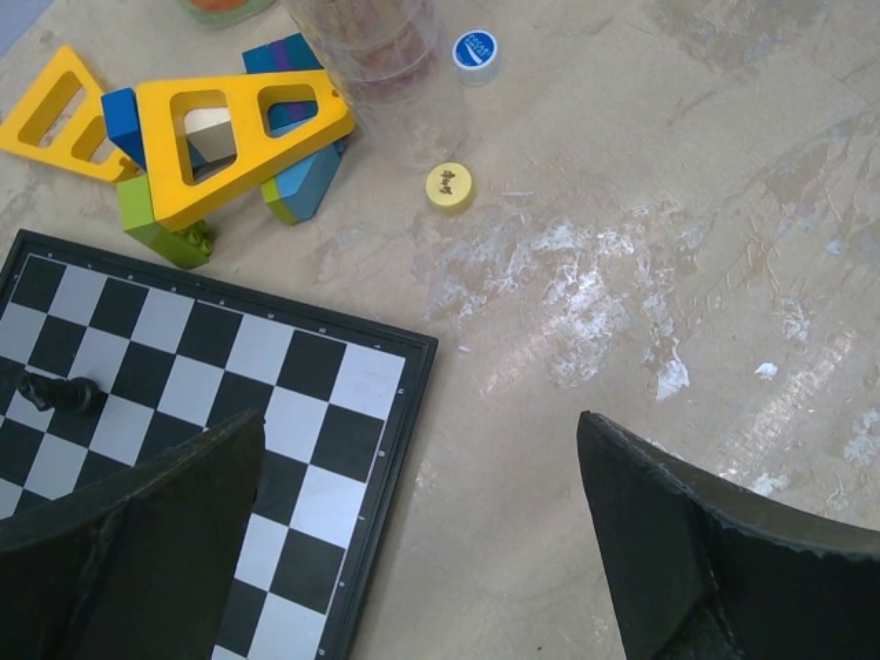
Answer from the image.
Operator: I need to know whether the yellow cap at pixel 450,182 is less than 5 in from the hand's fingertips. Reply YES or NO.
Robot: NO
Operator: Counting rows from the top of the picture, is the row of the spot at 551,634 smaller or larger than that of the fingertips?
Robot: larger
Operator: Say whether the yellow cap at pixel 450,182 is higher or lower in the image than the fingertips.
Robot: higher
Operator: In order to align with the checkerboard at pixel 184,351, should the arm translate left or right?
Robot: left
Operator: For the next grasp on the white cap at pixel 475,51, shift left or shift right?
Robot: right
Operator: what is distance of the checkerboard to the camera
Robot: roughly 12.9 in
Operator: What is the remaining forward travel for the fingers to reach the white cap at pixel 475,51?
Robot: roughly 10.9 in
